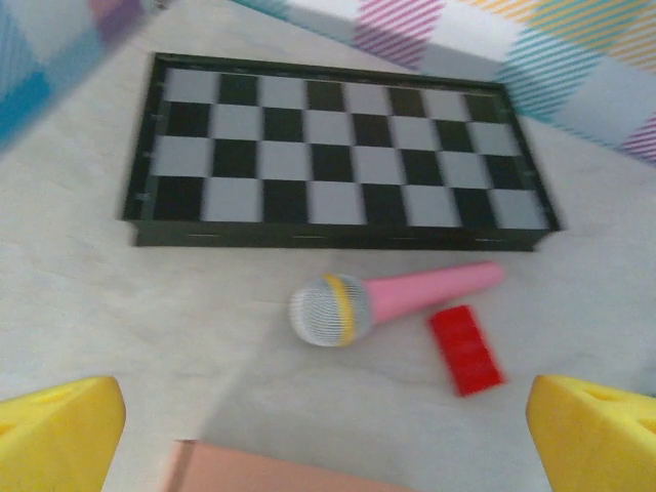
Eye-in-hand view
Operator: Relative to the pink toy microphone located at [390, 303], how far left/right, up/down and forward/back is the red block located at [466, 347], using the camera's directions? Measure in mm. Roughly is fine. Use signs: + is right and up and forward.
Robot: (58, -34, 7)
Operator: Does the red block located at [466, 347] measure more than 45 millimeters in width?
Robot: No.
